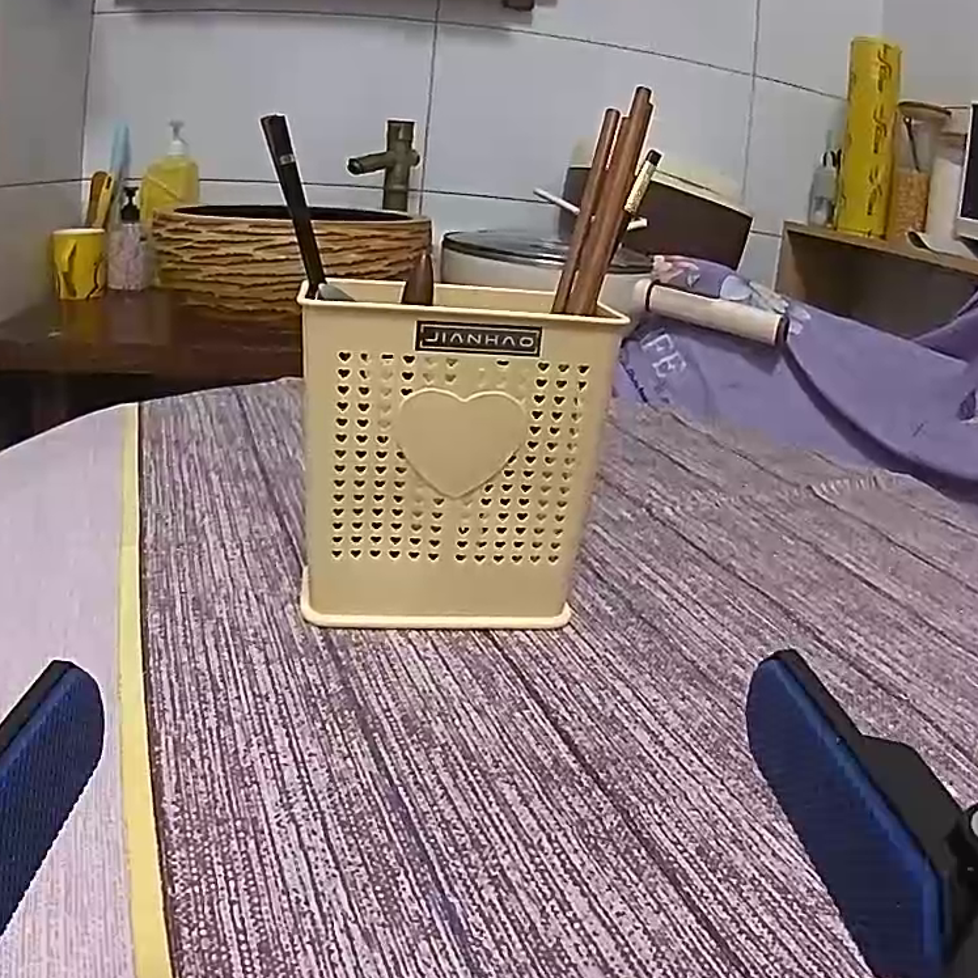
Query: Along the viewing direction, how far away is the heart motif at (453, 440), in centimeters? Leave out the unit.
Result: 34.9
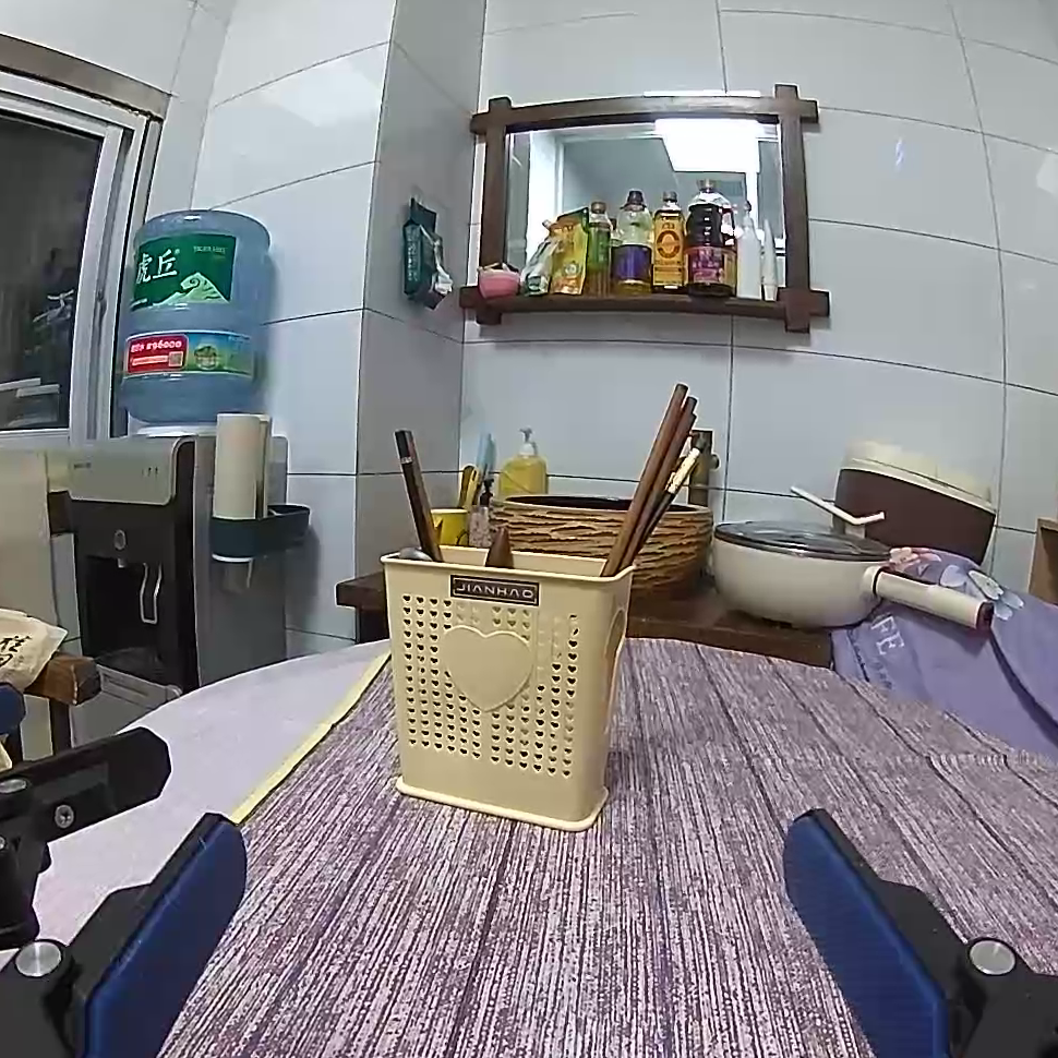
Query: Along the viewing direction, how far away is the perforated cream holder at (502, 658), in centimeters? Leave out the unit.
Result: 38.2
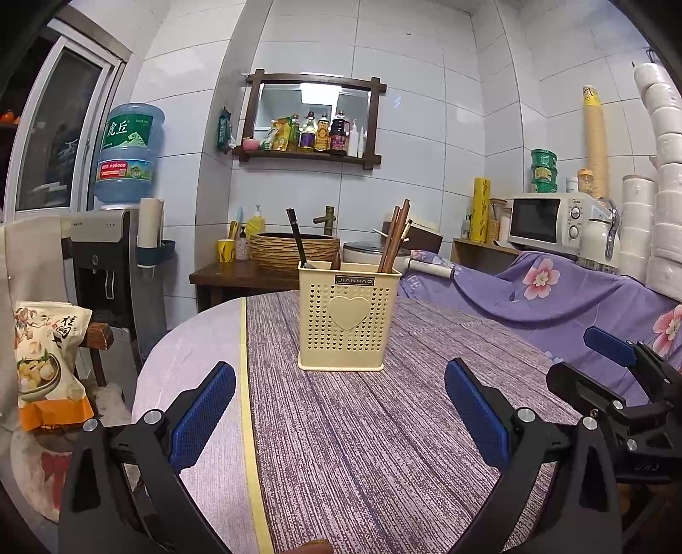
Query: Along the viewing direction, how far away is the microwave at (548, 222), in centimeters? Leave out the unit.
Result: 80.4
